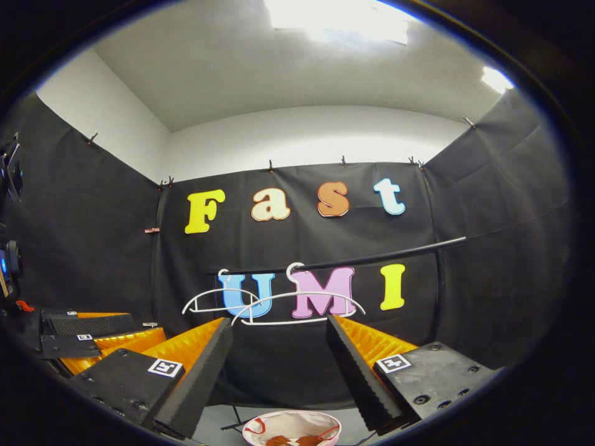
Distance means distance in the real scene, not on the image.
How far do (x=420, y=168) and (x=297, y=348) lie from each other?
167.0 centimetres

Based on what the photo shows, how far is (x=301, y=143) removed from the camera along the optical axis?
175.9 cm

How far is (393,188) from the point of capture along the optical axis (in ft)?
4.051

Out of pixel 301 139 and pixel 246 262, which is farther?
pixel 301 139

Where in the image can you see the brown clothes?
(305, 440)

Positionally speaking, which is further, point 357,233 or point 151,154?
point 151,154

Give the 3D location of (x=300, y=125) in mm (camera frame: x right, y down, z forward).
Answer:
(58, -1182, 1880)

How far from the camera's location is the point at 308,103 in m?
2.012

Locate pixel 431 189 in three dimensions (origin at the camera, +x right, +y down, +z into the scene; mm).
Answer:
(1017, -285, 1214)

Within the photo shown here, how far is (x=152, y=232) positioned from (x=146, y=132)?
1464 millimetres

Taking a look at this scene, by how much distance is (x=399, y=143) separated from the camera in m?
1.774

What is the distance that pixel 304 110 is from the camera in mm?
2004

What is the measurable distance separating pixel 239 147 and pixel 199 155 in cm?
43.4

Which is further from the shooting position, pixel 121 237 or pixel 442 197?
pixel 442 197

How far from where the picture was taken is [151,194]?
3.582 ft

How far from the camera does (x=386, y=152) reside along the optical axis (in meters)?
1.712

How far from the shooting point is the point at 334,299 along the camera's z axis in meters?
0.980

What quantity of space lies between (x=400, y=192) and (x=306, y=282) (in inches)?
35.99
